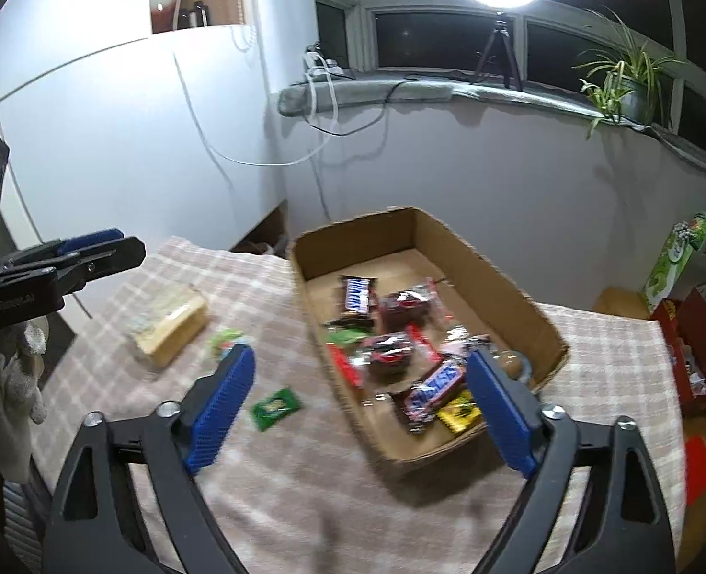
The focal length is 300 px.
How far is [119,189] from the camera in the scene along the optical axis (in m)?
0.354

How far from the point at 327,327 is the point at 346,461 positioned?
13.5 cm

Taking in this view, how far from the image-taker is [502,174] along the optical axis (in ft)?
1.816

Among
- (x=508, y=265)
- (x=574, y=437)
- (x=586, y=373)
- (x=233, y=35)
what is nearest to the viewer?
(x=574, y=437)

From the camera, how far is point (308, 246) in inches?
13.08

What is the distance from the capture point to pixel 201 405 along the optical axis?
0.240ft

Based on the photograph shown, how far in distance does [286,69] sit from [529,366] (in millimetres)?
852

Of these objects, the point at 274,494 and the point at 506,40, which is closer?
the point at 274,494

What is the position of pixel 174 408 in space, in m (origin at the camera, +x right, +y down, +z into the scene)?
(-0.052, 0.036, 0.069)

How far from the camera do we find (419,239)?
367 millimetres

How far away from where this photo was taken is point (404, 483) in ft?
0.610

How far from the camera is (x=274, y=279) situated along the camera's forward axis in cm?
36.9

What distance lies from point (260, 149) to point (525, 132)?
0.628 m

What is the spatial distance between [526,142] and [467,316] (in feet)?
1.477

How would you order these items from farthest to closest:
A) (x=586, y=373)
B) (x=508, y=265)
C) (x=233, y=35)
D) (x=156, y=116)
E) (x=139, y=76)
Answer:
(x=508, y=265) → (x=233, y=35) → (x=156, y=116) → (x=139, y=76) → (x=586, y=373)

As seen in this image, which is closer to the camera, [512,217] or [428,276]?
[428,276]

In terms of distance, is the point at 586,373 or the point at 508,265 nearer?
the point at 586,373

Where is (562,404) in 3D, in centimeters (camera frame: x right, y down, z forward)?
(19.0, 11.1, 20.5)

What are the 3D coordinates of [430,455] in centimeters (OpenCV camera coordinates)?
(4.3, 9.6, 14.4)

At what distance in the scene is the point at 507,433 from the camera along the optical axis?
0.235 feet

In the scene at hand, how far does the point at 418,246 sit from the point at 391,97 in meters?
0.383

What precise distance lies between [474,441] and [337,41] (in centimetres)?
140.0

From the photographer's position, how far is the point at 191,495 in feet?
0.144
